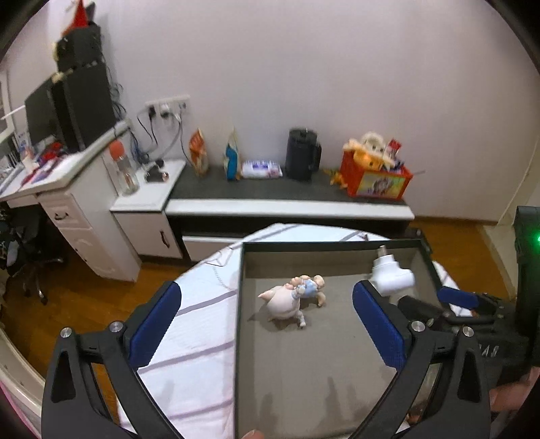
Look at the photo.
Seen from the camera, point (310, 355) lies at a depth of 0.204 m.
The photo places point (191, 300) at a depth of 0.252 m.
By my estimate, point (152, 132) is 0.899 m from the camera.
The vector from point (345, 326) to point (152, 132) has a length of 1.135 m.
